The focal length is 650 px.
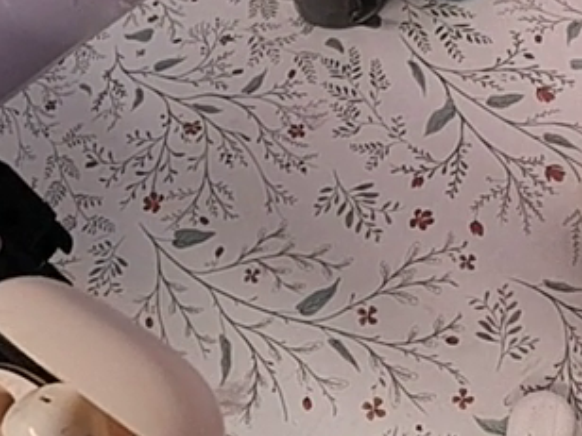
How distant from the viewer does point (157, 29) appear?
24.25 inches

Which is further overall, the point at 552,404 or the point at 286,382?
the point at 286,382

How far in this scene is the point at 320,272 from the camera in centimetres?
43.9

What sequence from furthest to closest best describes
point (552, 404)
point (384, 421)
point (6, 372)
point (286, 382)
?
point (286, 382)
point (384, 421)
point (552, 404)
point (6, 372)

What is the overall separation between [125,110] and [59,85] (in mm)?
97

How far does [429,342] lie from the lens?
398 millimetres

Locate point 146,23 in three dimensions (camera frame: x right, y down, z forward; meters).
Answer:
(-0.144, -0.199, 0.624)

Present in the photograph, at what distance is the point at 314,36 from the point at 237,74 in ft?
0.26

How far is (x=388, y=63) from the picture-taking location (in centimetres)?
52.8

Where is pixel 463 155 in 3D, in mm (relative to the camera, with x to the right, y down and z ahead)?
(128, -45, 465)

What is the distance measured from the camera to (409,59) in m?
0.53

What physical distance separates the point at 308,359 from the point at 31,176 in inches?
12.13

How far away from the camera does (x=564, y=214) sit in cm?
42.3

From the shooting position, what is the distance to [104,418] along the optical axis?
0.300 ft

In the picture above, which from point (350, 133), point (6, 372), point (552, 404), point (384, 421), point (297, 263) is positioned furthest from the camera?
point (350, 133)

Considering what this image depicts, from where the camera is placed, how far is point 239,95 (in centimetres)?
54.3

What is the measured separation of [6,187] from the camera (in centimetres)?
17.5

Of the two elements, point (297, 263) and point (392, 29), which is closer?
point (297, 263)

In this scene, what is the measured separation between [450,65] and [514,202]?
0.14 m

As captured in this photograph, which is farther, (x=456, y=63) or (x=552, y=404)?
(x=456, y=63)

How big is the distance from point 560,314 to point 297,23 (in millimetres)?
346

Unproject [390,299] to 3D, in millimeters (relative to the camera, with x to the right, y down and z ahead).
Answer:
(66, 53, 420)
